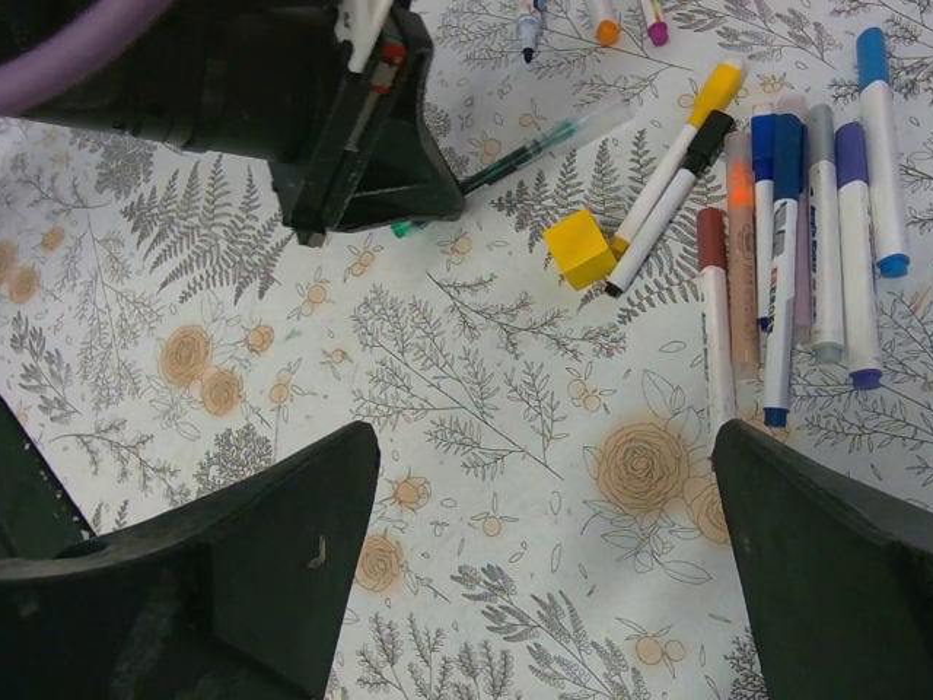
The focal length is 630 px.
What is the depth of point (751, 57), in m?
0.32
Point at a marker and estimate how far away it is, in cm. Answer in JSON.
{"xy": [849, 139], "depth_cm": 28.5}
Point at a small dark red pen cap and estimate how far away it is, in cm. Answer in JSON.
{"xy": [712, 232], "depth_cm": 29.4}
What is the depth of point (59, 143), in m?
0.48
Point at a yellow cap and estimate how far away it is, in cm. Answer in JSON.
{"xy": [725, 80], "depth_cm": 31.0}
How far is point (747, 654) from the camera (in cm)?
25.6
